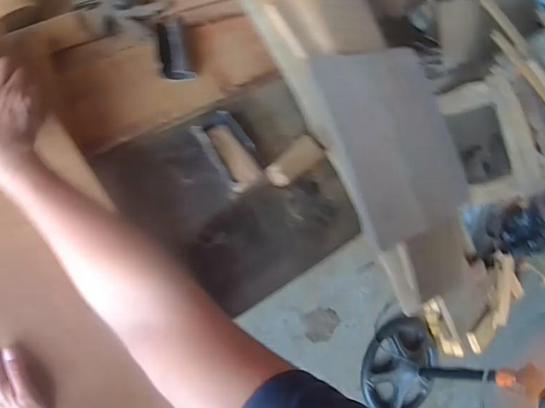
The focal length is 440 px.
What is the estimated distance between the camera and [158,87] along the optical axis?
56.4cm

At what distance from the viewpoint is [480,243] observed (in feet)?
6.589

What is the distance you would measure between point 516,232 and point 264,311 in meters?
1.358

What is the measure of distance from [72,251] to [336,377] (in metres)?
1.301

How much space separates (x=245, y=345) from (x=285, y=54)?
0.509 m

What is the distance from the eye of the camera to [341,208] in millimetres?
661

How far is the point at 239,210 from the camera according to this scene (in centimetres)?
59.8

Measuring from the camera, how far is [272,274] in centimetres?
58.9

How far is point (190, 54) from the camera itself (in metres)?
0.600

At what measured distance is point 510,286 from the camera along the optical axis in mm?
1822

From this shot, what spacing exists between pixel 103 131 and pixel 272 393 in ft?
1.392

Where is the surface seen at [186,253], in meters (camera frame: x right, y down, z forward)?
(-0.110, 0.064, 0.555)

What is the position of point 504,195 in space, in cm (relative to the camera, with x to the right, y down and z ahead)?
(103.5, -2.9, 174.0)

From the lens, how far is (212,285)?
1.821ft

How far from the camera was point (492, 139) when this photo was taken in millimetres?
2081

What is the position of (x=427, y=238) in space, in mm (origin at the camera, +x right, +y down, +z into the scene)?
(250, 55, 672)
